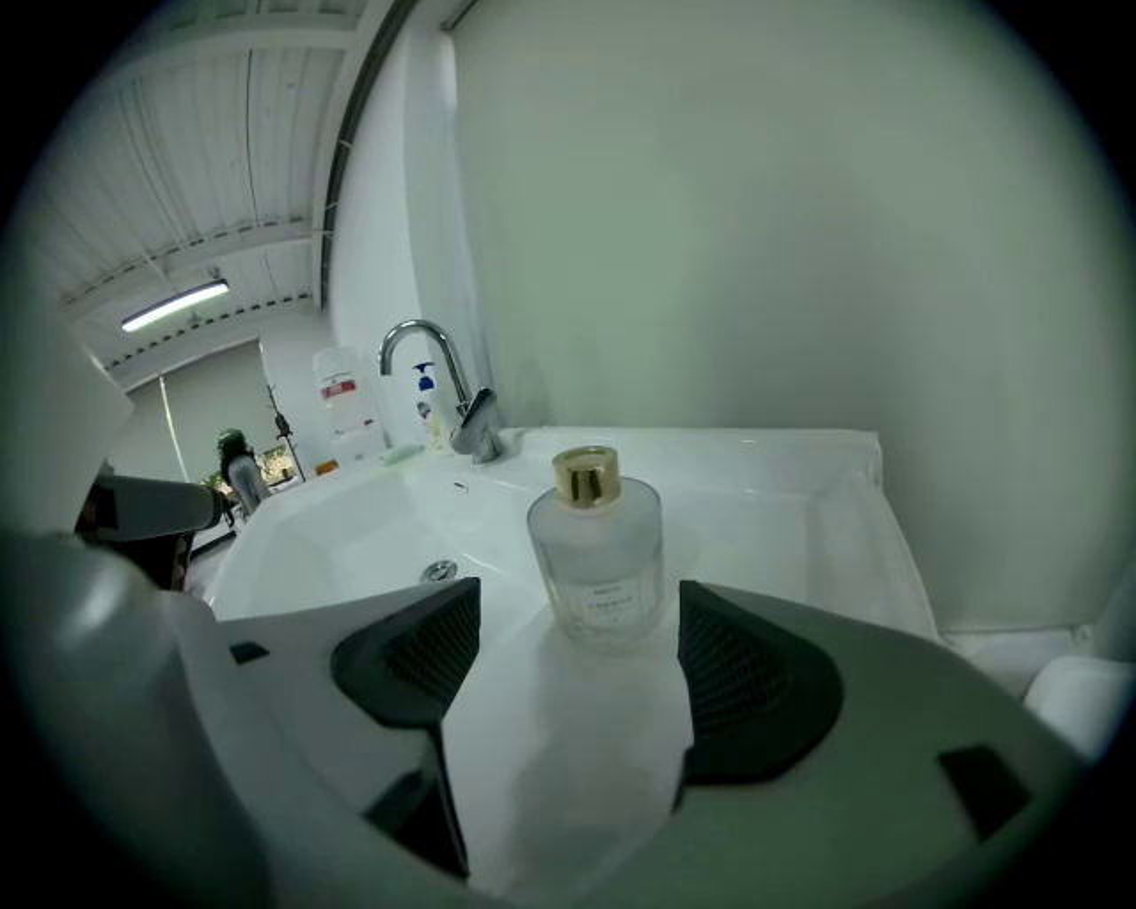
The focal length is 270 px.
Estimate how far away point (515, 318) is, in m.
0.57
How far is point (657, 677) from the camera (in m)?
0.10
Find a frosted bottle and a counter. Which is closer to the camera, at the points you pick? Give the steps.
Frosted bottle: at (597, 542), depth ~ 10.5 cm
Counter: at (808, 515), depth ~ 17.0 cm
Compare the depths: 10.5 < 17.0
Closer to the camera: frosted bottle
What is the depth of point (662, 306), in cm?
35.3
